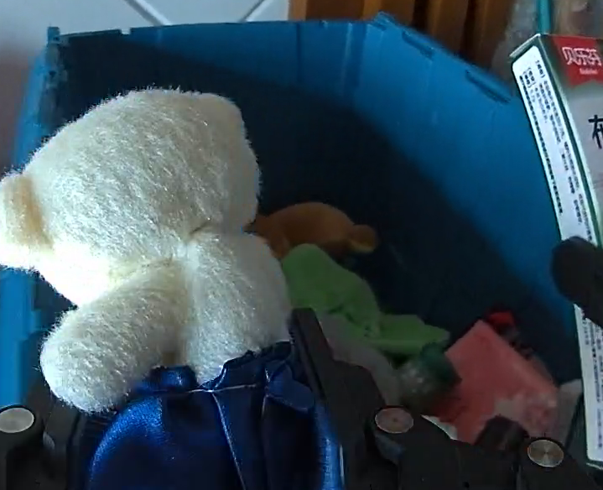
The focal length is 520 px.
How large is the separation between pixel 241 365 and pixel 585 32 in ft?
4.45

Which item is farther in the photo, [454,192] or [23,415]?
[454,192]

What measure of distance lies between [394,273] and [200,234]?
54.9 centimetres

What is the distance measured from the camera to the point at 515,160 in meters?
0.43

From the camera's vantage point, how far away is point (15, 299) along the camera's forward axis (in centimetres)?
19.0

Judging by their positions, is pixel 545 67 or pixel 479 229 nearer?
pixel 545 67

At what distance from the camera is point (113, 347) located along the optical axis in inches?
2.98

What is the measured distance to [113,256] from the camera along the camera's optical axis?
8.2 cm

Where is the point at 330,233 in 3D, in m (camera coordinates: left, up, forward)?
(-0.033, 0.013, 0.592)

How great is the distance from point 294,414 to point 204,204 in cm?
4.0

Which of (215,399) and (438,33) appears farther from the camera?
(438,33)

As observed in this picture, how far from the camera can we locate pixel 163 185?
0.281 feet

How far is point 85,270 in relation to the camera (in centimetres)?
8.2

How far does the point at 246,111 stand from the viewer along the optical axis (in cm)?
60.0

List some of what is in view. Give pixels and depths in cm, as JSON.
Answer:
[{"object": "cream teddy bear", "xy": [149, 218], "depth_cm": 8.4}, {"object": "blue crate", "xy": [298, 84], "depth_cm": 60.8}]

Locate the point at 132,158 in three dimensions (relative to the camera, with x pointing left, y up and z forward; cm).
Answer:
(2.9, 1.5, 8.4)

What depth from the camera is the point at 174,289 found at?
0.08 m

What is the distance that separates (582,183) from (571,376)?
0.30m
